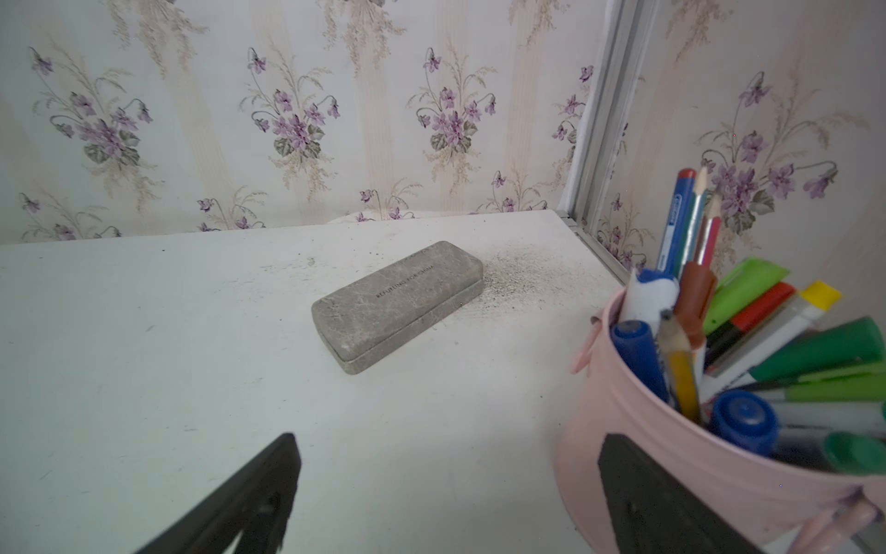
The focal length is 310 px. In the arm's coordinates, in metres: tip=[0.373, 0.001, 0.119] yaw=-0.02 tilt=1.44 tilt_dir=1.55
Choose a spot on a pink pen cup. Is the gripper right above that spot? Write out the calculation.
Pink pen cup: at (719, 479)
Spot straight below the gripper: below the picture
Error right in the picture ≈ 0.094 m
Error up in the picture ≈ 0.002 m
Picture right, in the arm's axes = (cos(yaw), sin(yaw)) = (cos(-0.02), sin(-0.02)) = (1.000, -0.020)
Picture up, in the arm's axes = (-sin(yaw), cos(yaw)) = (0.020, 1.000)
Move = error right × picture right + error up × picture up = 0.094 × (1.000, -0.020) + 0.002 × (0.020, 1.000) = (0.094, 0.000) m
New position = tip + move = (0.373, 0.001) + (0.094, 0.000) = (0.467, 0.001) m
Length of the move = √(0.094² + 0.000²) = 0.094 m
Lined up (within 0.02 m)? 0.094 ≥ 0.02, so no
